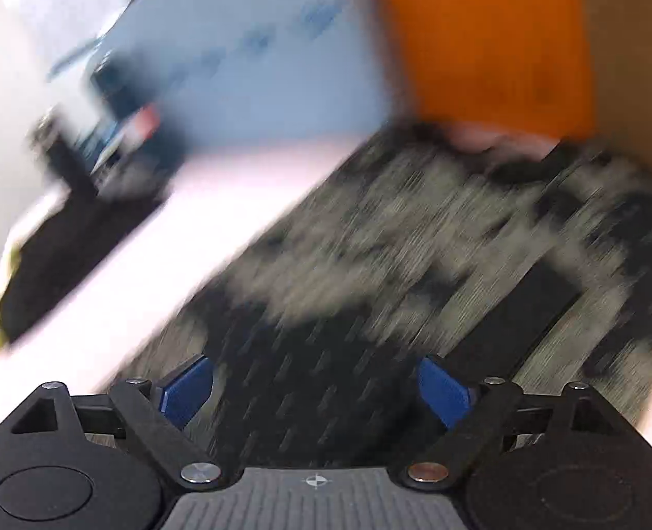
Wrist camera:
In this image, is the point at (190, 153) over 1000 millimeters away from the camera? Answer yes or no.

no

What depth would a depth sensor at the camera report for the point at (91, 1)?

1941 millimeters

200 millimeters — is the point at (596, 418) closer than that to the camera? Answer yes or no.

yes

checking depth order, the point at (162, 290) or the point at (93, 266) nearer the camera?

the point at (162, 290)

